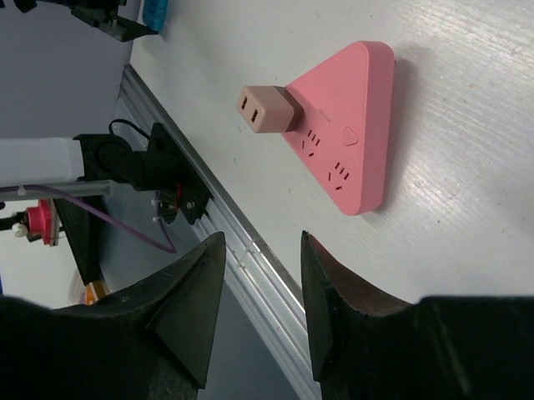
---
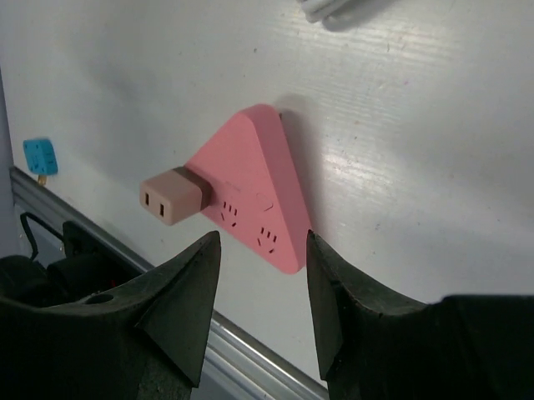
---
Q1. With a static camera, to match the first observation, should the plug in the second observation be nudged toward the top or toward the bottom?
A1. Toward the top.

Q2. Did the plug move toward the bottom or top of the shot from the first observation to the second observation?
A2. Bottom.

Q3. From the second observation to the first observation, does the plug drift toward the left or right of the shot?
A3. Right.

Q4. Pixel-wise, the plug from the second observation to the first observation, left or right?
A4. Right.

